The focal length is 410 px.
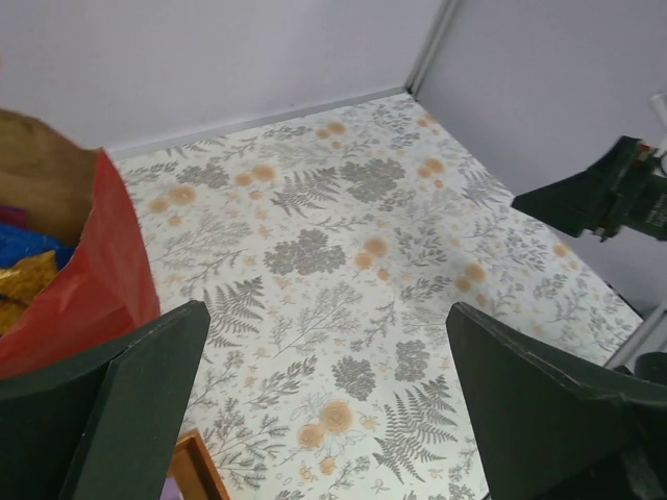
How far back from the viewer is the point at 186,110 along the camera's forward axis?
0.704 meters

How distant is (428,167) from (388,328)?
15.72 inches

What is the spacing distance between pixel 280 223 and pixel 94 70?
338 millimetres

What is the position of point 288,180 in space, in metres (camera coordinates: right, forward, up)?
(-0.086, 0.724, 0.134)

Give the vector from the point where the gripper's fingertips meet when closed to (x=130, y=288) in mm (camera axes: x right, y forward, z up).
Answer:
(-184, 217, -11)

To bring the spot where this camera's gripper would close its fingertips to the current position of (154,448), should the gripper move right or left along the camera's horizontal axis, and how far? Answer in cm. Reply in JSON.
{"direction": "left", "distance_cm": 4.4}

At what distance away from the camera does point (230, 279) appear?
0.584 meters

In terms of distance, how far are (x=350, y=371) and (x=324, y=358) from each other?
0.129ft

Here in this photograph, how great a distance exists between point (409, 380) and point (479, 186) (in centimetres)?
47.6

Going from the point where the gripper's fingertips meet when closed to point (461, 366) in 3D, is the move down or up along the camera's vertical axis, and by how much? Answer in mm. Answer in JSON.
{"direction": "down", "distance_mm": 18}

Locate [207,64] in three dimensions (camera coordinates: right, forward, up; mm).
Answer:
(-210, 657, 314)

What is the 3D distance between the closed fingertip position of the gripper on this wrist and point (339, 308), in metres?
0.456

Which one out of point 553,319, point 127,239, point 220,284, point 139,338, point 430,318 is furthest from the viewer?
point 553,319

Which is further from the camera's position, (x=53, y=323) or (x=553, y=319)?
(x=553, y=319)

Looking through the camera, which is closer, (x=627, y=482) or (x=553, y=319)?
(x=627, y=482)

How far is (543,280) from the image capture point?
0.741 metres

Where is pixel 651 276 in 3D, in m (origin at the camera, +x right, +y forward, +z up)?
(0.612, 0.777, -0.040)

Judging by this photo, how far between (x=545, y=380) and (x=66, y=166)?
0.426m

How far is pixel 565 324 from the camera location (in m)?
0.695

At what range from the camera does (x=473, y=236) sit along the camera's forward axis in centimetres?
76.1

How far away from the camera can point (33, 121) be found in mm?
344

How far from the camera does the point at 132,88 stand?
612 millimetres

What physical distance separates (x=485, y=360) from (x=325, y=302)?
0.493 meters

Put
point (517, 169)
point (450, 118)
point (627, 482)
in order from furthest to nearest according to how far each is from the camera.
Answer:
point (450, 118) > point (517, 169) > point (627, 482)

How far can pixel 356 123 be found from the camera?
0.871m

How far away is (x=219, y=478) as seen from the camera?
399 millimetres

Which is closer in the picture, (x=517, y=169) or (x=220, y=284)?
(x=220, y=284)
